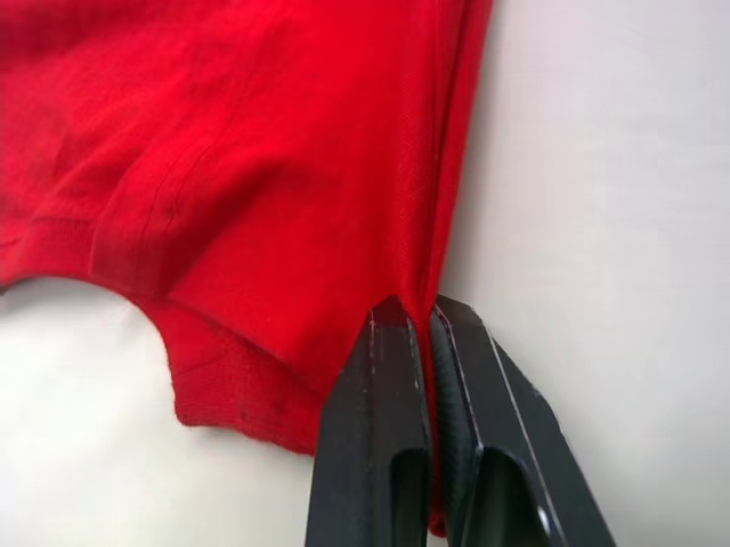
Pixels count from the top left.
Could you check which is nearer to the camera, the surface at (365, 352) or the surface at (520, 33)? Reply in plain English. Between the surface at (365, 352) and the surface at (520, 33), the one that comes first in depth is the surface at (365, 352).
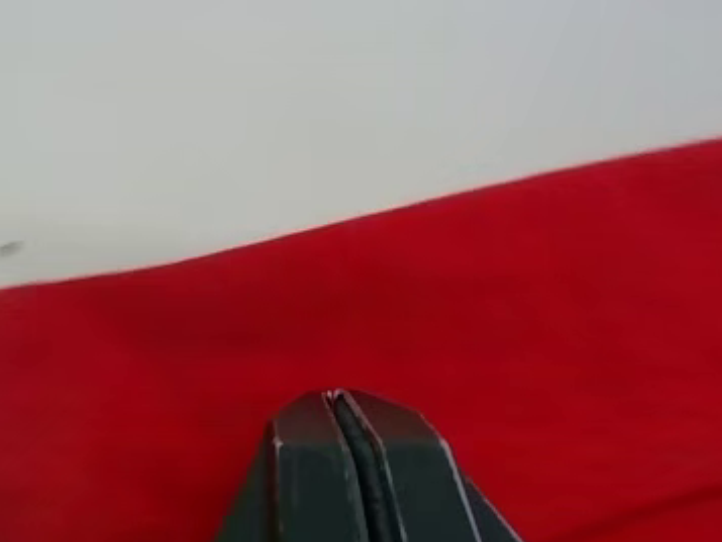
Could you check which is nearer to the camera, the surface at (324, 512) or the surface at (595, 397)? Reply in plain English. Between the surface at (324, 512) and the surface at (595, 397), the one that comes first in depth is the surface at (324, 512).
